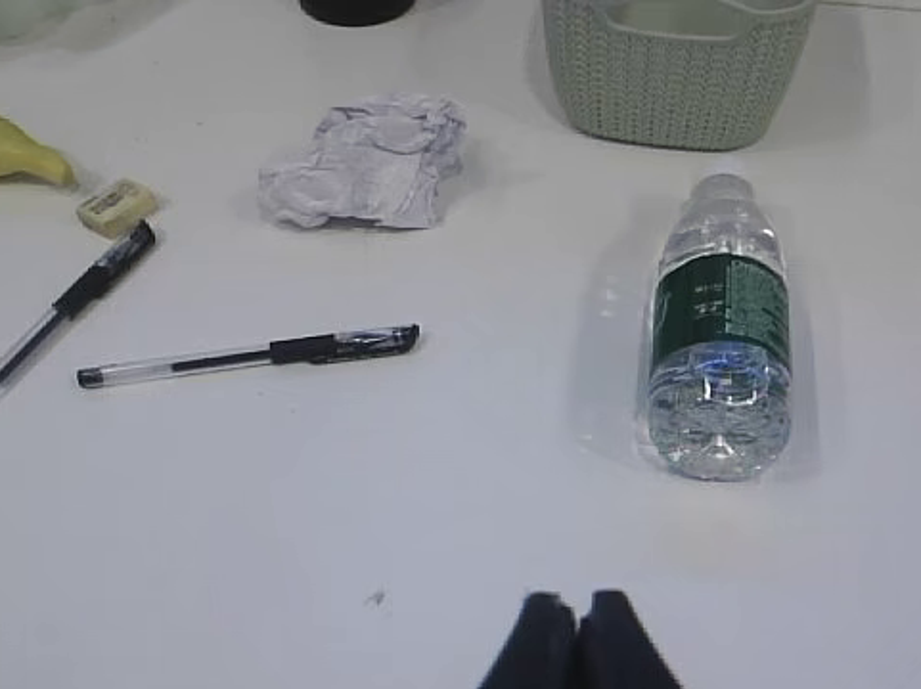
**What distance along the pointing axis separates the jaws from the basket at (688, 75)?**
Roughly 43.8cm.

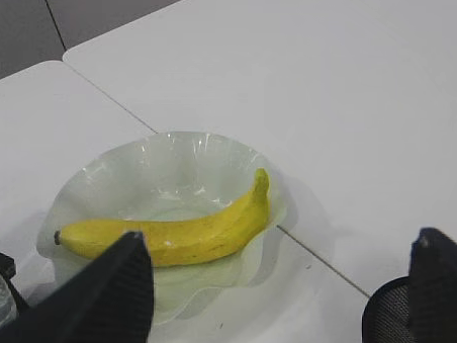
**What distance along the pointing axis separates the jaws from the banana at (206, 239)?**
Roughly 27.5cm.

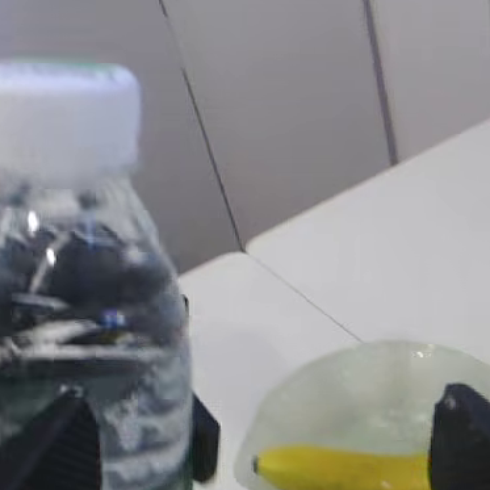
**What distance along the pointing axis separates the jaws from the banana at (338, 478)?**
Roughly 25.9cm.

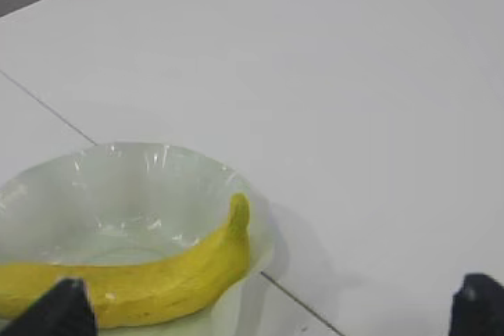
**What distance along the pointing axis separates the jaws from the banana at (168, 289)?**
Roughly 27.5cm.

